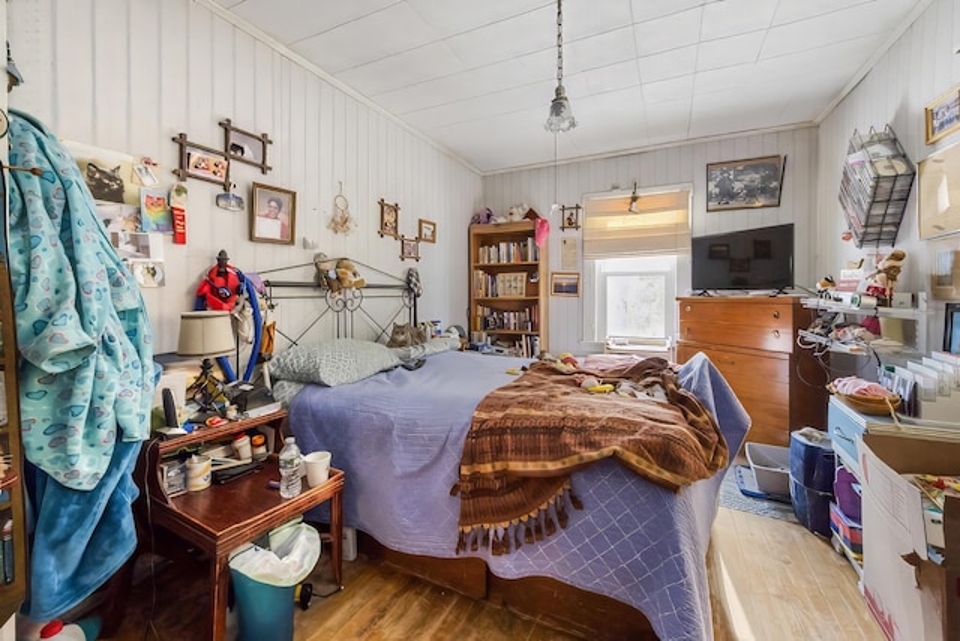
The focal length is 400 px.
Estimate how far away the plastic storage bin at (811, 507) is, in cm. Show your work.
Opposite edges: (790, 476), (830, 537)
Actual size ≈ 38.5 cm
Apparent size = √((830 - 790)² + (537 - 476)²) = 73 px
Distance from the camera = focal length × actual size / apparent size = 400 × 38.5 / 73 = 211.0 cm
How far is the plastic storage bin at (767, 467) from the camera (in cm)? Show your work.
Opposite edges: (770, 444), (770, 497)
Actual size ≈ 35.1 cm
Apparent size = 497 - 444 = 53 px
Distance from the camera = focal length × actual size / apparent size = 400 × 35.1 / 53 = 264.9 cm
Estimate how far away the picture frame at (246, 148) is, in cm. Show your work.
Opposite edges: (218, 122), (272, 144)
Actual size ≈ 31.9 cm
Apparent size = √((272 - 218)² + (144 - 122)²) = 58 px
Distance from the camera = focal length × actual size / apparent size = 400 × 31.9 / 58 = 220.0 cm
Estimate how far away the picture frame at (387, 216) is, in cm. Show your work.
Opposite edges: (384, 198), (384, 237)
Actual size ≈ 31.1 cm
Apparent size = 237 - 198 = 39 px
Distance from the camera = focal length × actual size / apparent size = 400 × 31.1 / 39 = 319.0 cm
